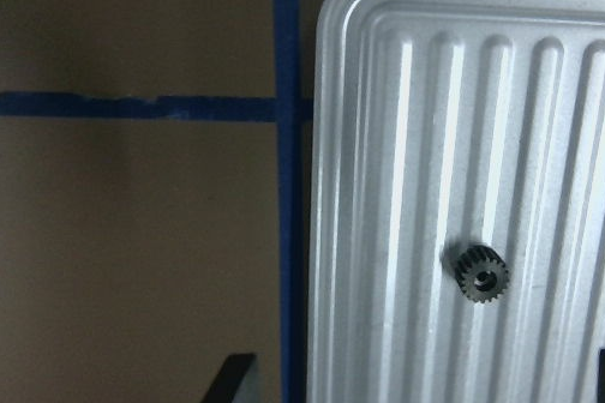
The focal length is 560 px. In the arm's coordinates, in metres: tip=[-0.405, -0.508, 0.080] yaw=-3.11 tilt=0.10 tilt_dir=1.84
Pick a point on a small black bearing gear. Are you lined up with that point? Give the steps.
Small black bearing gear: pixel (481, 275)
Spot straight below the gripper: (405, 256)
Gap right in the picture ≈ 0.032 m
Gap up in the picture ≈ -0.008 m
Picture right, in the arm's axes = (cos(yaw), sin(yaw)) = (cos(-3.11), sin(-3.11)) = (-1.000, -0.032)
Picture up, in the arm's axes = (-sin(yaw), cos(yaw)) = (0.032, -1.000)
Move = gap right × picture right + gap up × picture up = 0.032 × (-1.000, -0.032) + (-0.008) × (0.032, -1.000) = (-0.032, 0.007) m
Goal = tip + move = (-0.405, -0.508) + (-0.032, 0.007) = (-0.437, -0.501) m
Length of the move = √((-0.032)² + 0.007²) = 0.033 m
Lined up (within 0.02 m)? 0.033 ≥ 0.02, so no
